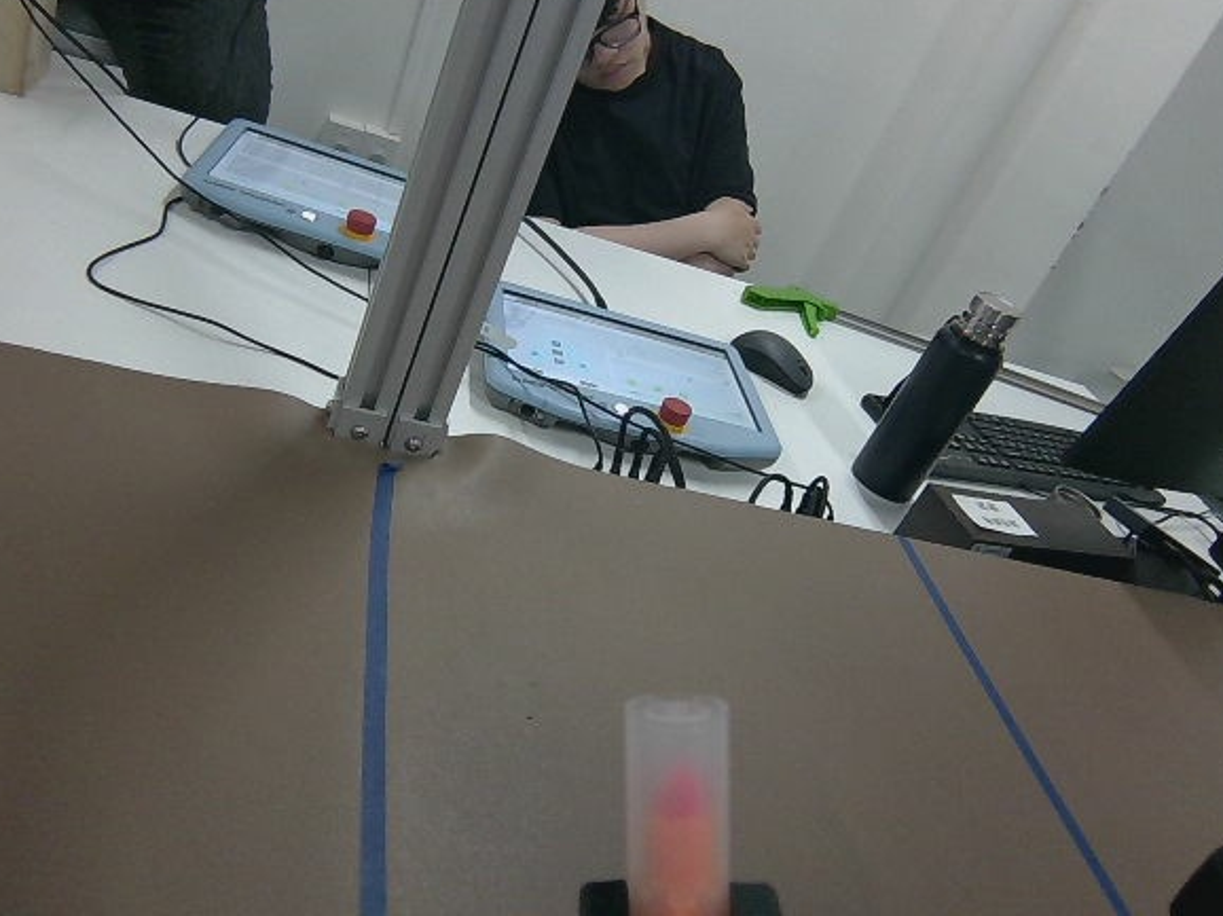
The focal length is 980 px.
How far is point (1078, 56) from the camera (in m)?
2.21
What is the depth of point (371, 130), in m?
2.40
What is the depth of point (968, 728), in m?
0.59
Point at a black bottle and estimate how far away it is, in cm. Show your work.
Position in the image: (955, 371)
Opposite edges: (871, 489), (1004, 298)
Span in pixels = √((1004 - 871)² + (489 - 298)²) = 233 px
True span ≈ 23.2 cm
Depth = focal length · true span / span in pixels = 980 · 23.2 / 233 = 97.6 cm
